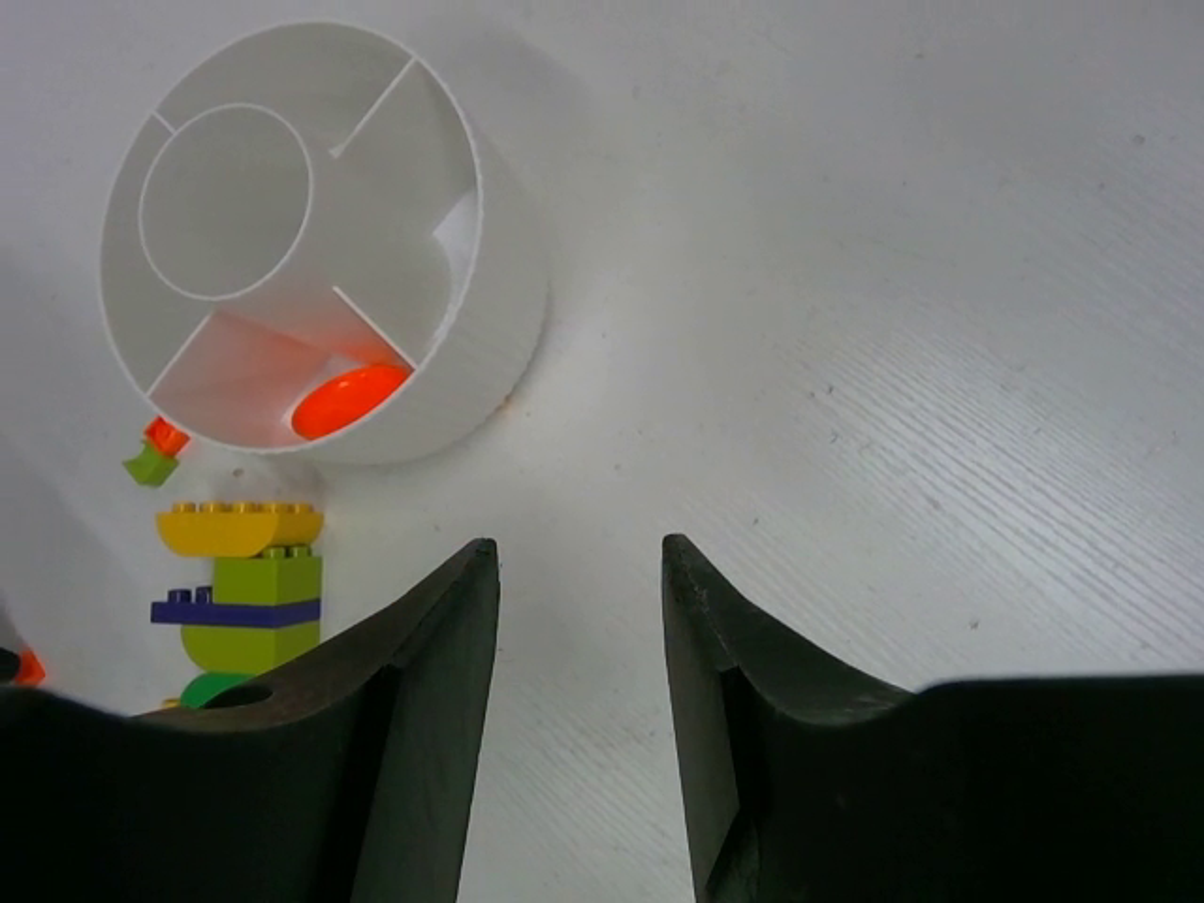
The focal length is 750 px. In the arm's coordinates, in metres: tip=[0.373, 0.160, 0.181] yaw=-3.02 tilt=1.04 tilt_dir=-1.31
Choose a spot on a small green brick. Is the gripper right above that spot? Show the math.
Small green brick: at (286, 574)
Spot straight below the gripper: (678, 559)
Offset right in the picture ≈ -0.165 m
Offset up in the picture ≈ -0.005 m
Picture right, in the arm's axes = (cos(yaw), sin(yaw)) = (cos(-3.02), sin(-3.02)) = (-0.993, -0.121)
Picture up, in the arm's axes = (-sin(yaw), cos(yaw)) = (0.121, -0.993)
Move = offset right · picture right + offset up · picture up = -0.165 · (-0.993, -0.121) + (-0.005) · (0.121, -0.993) = (0.163, 0.025) m
New position = tip + move = (0.373, 0.160) + (0.163, 0.025) = (0.536, 0.185) m
Length of the move = √(0.163² + 0.025²) = 0.165 m
Lined up (within 0.02 m)? 0.165 ≥ 0.02, so no
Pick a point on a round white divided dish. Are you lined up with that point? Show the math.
Round white divided dish: at (315, 221)
Spot straight below the gripper: (678, 559)
Offset right in the picture ≈ -0.090 m
Offset up in the picture ≈ 0.098 m
Picture right, in the arm's axes = (cos(yaw), sin(yaw)) = (cos(-3.02), sin(-3.02)) = (-0.993, -0.121)
Picture up, in the arm's axes = (-sin(yaw), cos(yaw)) = (0.121, -0.993)
Move = offset right · picture right + offset up · picture up = -0.090 · (-0.993, -0.121) + 0.098 · (0.121, -0.993) = (0.101, -0.086) m
New position = tip + move = (0.373, 0.160) + (0.101, -0.086) = (0.474, 0.074) m
Length of the move = √(0.101² + (-0.086)²) = 0.133 m
Lined up (within 0.02 m)? 0.133 ≥ 0.02, so no
